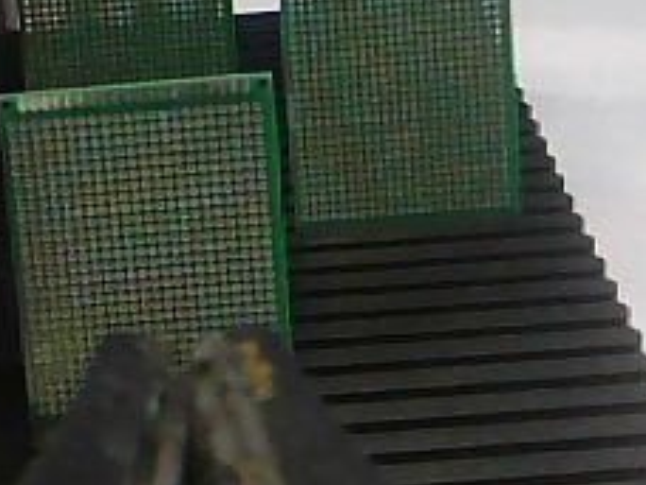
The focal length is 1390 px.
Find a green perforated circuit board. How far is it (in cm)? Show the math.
Location: (140, 185)
Endpoints: (14, 258), (284, 229)
Apparent span = √((284 − 14)² + (258 − 229)²) = 272 px
Actual span ≈ 6.0 cm
Depth = focal length × actual span ÷ apparent span = 1390 × 6.0 ÷ 272 = 30.7 cm
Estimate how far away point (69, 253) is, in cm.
30.6
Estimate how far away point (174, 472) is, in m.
0.108
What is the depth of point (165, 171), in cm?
30.2
